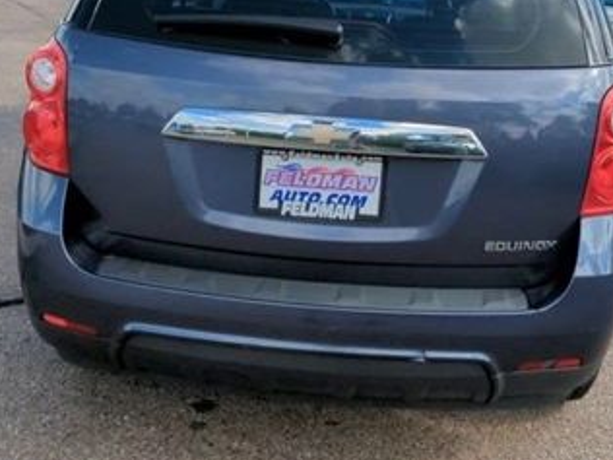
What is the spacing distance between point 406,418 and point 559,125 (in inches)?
53.6

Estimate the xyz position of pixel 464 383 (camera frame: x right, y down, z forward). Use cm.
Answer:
(44, 42, 230)

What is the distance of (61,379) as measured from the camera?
3.17m

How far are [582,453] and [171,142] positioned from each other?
183 centimetres

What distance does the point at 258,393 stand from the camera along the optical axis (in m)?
2.45

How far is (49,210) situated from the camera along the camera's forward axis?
2.35 m

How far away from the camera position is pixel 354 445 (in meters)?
2.92

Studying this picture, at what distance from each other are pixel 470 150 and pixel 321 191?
0.42m

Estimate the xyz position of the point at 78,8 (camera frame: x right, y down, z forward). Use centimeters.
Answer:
(-68, -66, 239)

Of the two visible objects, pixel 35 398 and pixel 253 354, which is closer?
pixel 253 354

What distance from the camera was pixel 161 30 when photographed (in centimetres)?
229

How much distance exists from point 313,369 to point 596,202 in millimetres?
927

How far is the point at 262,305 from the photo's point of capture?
2233mm

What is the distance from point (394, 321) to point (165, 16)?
1082 mm

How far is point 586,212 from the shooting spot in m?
2.29

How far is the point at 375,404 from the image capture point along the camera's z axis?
2.38 meters

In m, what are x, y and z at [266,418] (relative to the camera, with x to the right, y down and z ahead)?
(-0.14, 0.67, 3.01)

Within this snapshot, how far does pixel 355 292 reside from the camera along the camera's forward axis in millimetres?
2278

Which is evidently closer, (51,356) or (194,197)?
(194,197)

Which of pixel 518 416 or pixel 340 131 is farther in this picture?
pixel 518 416

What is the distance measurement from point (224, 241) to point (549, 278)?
0.94 meters
